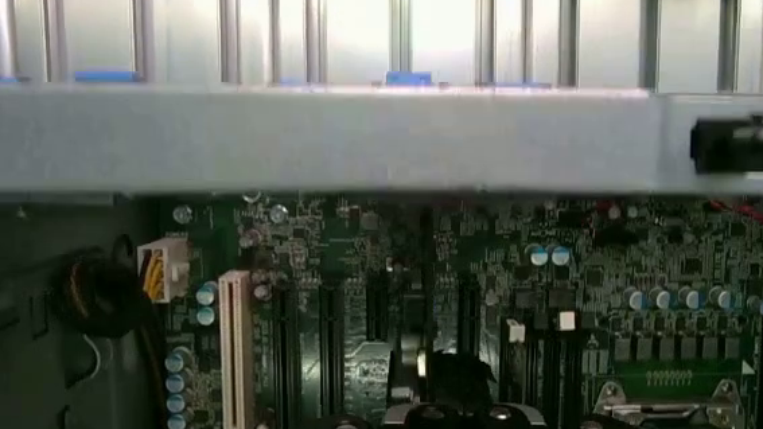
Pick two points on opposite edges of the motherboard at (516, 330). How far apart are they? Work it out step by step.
True size ≈ 27.2 cm
Edge pixels: (166, 328), (760, 332)
Apparent size = √((760 − 166)² + (332 − 328)²) = 594 px
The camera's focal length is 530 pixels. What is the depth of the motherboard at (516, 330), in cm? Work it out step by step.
Distance = focal length × true size ÷ apparent size = 530 × 27.2 ÷ 594 = 24.3 cm
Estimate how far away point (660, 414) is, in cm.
24.4
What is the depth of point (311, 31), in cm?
24.4
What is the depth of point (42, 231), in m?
0.166
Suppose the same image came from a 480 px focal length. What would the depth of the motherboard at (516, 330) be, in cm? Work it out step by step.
Distance = focal length × true size ÷ apparent size = 480 × 27.2 ÷ 594 = 22.0 cm
